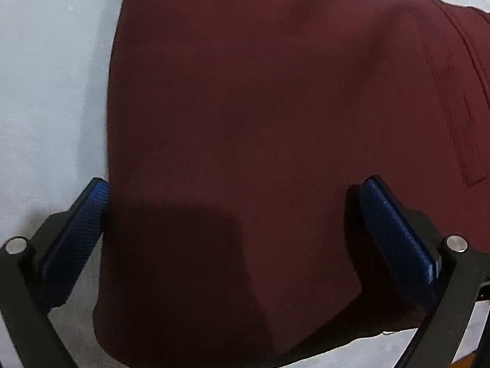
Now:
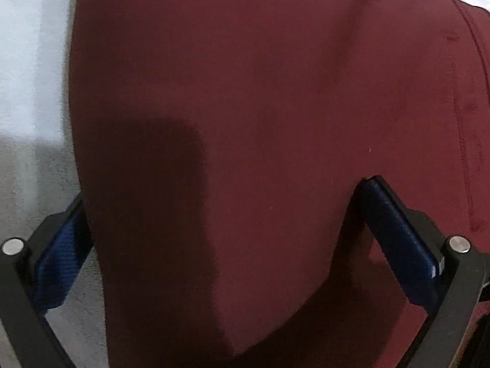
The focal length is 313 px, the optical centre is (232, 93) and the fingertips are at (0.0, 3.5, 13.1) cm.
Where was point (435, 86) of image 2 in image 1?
[425, 86]
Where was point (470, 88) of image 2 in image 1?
[460, 83]
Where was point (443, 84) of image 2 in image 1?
[432, 83]
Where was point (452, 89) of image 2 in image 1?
[441, 86]
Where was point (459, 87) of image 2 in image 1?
[448, 83]
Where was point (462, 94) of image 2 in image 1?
[452, 90]
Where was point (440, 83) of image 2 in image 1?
[429, 82]
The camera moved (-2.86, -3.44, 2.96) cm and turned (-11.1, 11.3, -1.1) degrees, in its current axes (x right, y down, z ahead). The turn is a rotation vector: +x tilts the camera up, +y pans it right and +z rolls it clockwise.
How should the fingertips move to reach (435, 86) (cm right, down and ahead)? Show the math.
In image 1: (425, 86)
Lens distortion: too large to triangulate
Estimated depth ≈ 13.9 cm
Right of the camera ≈ 10.6 cm
Down from the camera ≈ -0.4 cm
From the fingertips = (right, down, depth) − fingertips = (10.6, -0.4, 13.9) − (0.0, 3.5, 13.1) = (10.6, -3.9, 0.8) cm
Between the fingers? no
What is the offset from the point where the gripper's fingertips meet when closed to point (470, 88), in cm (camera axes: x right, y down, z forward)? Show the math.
In image 1: (460, 83)
Lens distortion: too large to triangulate
Estimated depth ≈ 14.4 cm
Right of the camera ≈ 13.9 cm
Down from the camera ≈ -0.3 cm
From the fingertips = (right, down, depth) − fingertips = (13.9, -0.3, 14.4) − (0.0, 3.5, 13.1) = (13.9, -3.8, 1.3) cm
Between the fingers? no
